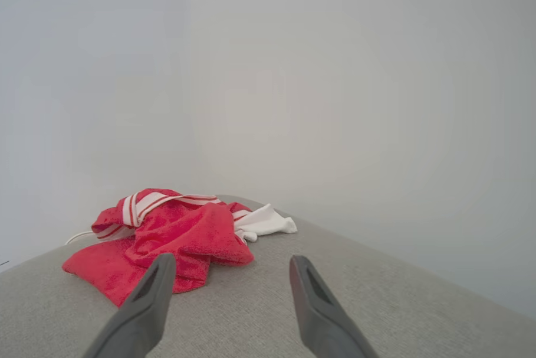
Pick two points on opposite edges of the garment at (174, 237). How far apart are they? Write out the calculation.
True size: about 29.3 cm
Edge pixels: (65, 261), (279, 215)
Size in pixels = sqrt((279 - 65)^2 + (261 - 215)^2) = 219 px
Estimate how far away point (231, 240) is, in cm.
32.6
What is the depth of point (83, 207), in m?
0.970
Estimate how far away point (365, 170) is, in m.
0.529
